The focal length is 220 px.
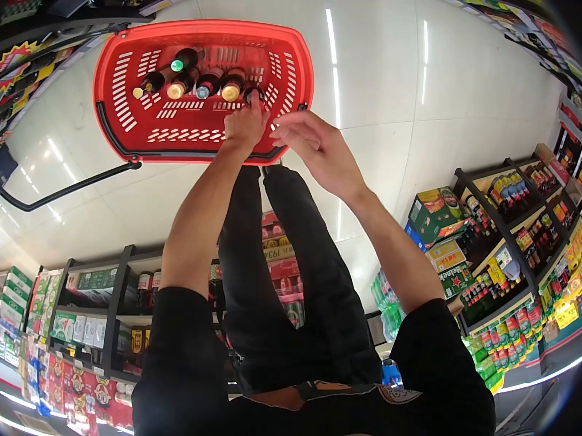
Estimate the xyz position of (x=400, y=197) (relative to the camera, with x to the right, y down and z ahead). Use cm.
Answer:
(64.3, -11.7, 119.7)

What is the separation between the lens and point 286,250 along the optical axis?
955 millimetres

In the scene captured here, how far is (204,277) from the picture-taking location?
0.269 m

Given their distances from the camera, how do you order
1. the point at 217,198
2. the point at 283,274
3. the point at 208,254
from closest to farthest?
the point at 208,254, the point at 217,198, the point at 283,274

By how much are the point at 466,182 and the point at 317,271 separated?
3.943ft

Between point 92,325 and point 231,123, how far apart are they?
1.222 metres

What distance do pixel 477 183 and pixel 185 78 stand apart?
150.4 centimetres

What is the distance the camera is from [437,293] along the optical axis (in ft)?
0.917

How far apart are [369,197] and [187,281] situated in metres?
0.257

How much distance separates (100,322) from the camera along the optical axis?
743 millimetres

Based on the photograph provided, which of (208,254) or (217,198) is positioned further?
(217,198)

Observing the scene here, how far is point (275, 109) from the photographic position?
54.2cm

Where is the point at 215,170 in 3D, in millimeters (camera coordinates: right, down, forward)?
(-123, -77, 344)

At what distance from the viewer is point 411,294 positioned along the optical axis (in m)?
0.293

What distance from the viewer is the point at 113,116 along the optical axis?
0.351m

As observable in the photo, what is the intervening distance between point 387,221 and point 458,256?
1235 millimetres

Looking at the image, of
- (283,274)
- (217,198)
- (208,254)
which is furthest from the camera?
(283,274)

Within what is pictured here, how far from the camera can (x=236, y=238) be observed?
0.512 m

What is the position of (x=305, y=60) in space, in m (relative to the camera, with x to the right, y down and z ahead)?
(0.035, -0.300, 0.351)

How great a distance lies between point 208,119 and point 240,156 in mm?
272

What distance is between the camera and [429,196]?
46.00 inches
